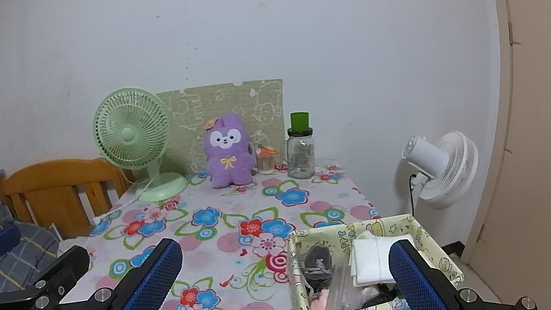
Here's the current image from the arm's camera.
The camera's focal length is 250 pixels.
1. Turn the picture a quarter turn counterclockwise: would the white floor fan at pixel [448, 163] be above or below the purple plush toy?
above
2. In the camera image, which way should you move to go from the green desk fan at pixel [132, 128] toward the green lid, left or right?
right
3. After a quarter turn to the left, which edge would the white floor fan at pixel [448, 163] be closer to, the bottom or top?
top
4. Which piece, left or right, would the purple plush toy land in if the picture were sliced top to bottom at a point between the purple plush toy and the green desk fan at pixel [132, 128]?
right
